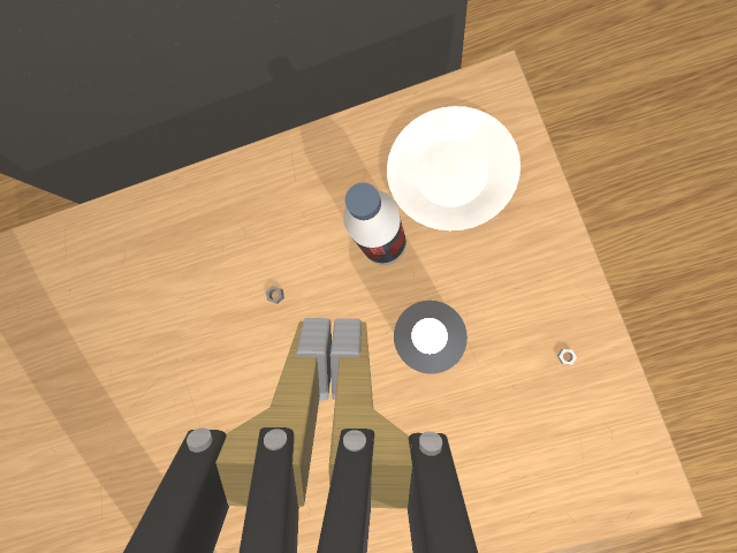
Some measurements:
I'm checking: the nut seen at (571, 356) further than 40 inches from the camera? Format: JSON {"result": false}
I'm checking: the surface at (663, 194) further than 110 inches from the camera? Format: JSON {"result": false}
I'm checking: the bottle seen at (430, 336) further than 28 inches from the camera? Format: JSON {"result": false}
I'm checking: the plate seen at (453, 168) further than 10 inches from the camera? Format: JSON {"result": true}
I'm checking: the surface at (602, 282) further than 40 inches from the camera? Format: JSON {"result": false}
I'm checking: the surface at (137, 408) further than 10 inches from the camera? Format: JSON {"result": true}
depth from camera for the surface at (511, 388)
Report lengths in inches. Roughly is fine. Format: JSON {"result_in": 18}
